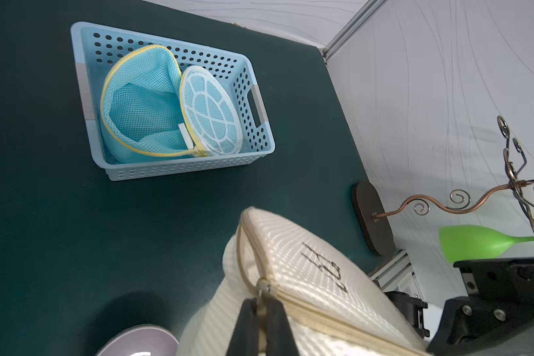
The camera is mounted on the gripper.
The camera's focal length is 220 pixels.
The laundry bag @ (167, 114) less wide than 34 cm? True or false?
true
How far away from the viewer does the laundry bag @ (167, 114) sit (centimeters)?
39.9
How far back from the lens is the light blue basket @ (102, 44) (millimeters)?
339
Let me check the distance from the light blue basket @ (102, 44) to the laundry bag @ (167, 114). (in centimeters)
12.8
